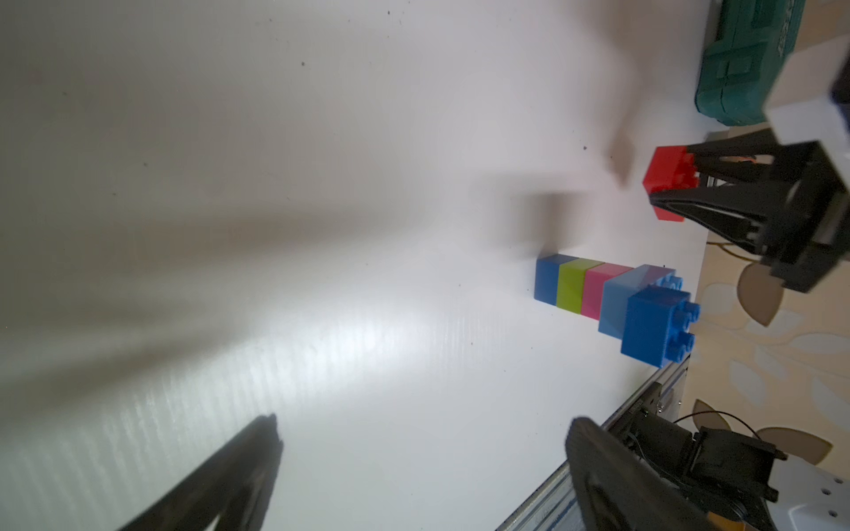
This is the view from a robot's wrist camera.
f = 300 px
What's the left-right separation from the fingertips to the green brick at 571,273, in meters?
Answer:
right: 0.106 meters
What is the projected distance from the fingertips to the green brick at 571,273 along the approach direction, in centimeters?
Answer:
12.4 centimeters
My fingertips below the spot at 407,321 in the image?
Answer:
yes
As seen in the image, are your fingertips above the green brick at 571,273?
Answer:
no
